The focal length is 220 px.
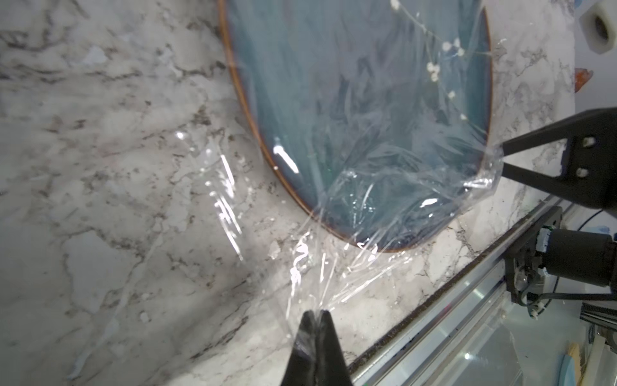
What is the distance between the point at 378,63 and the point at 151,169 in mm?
133

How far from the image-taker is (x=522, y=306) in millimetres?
311

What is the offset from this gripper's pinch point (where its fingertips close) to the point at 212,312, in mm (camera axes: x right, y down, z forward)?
(-51, 5, 15)

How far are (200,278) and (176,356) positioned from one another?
35 millimetres

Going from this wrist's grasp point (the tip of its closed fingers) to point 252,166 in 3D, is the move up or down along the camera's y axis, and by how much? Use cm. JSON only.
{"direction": "up", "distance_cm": 6.6}

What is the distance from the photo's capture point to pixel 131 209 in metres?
0.09

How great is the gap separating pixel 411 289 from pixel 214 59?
0.22 meters

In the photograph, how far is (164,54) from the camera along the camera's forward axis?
95 millimetres

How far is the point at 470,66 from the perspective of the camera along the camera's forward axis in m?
0.17

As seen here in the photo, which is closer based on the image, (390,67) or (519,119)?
(390,67)

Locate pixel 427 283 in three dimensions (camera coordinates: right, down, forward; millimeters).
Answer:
(111, 77, 206)

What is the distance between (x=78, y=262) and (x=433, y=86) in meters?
0.21

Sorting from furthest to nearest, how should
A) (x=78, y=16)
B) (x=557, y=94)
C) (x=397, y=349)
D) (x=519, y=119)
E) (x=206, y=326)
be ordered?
(x=557, y=94), (x=519, y=119), (x=397, y=349), (x=206, y=326), (x=78, y=16)

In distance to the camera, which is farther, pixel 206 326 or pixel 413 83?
pixel 413 83

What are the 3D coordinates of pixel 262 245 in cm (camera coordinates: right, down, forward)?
(-2.7, 2.6, 12.2)

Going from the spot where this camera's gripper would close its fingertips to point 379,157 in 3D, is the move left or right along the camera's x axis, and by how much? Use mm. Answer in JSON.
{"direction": "right", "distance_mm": 43}

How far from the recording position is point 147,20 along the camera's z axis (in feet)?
0.30

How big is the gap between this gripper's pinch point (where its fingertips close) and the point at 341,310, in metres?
0.07

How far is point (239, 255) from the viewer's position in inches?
4.55

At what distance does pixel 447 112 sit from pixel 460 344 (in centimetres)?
23.3

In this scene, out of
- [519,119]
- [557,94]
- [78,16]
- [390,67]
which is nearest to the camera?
[78,16]

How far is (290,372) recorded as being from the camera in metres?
0.06

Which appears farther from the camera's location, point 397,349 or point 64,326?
point 397,349

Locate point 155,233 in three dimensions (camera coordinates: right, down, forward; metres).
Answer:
(-0.070, 0.015, 0.097)

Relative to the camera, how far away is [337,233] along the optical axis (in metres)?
0.13

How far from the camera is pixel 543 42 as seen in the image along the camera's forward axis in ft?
1.05
